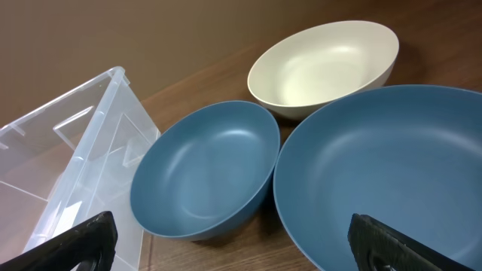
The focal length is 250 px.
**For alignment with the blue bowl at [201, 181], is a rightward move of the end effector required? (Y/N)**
N.

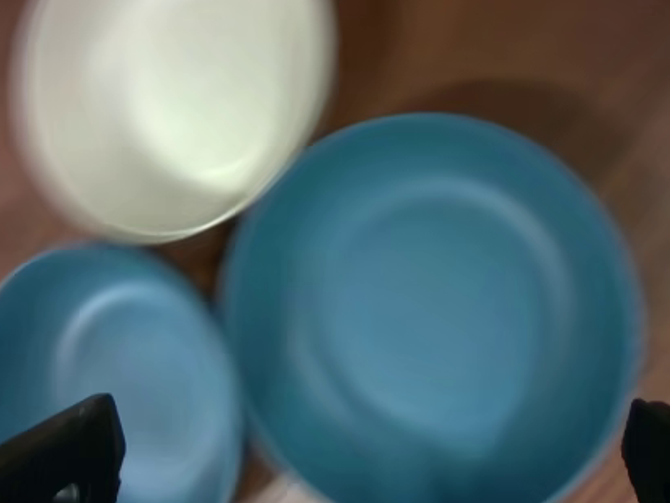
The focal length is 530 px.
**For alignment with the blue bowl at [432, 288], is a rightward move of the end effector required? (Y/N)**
Y.

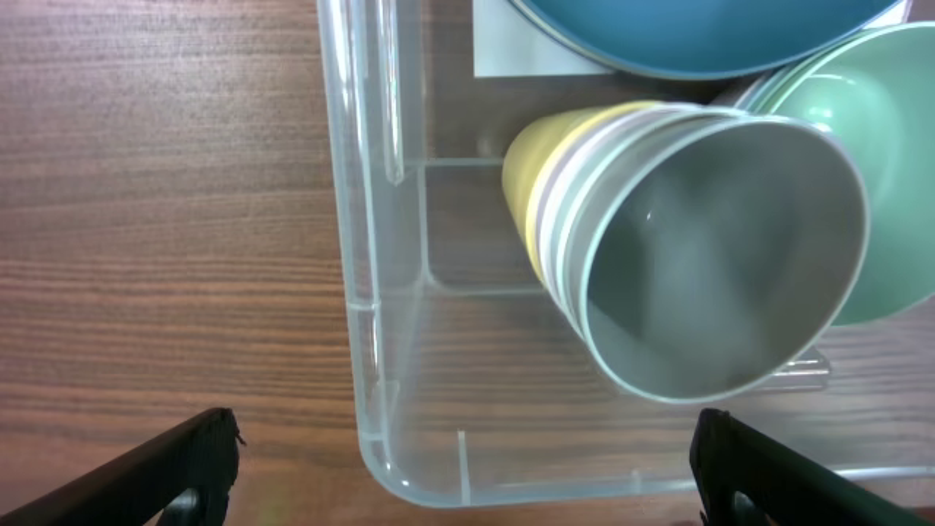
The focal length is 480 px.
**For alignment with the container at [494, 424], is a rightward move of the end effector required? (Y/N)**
Y.

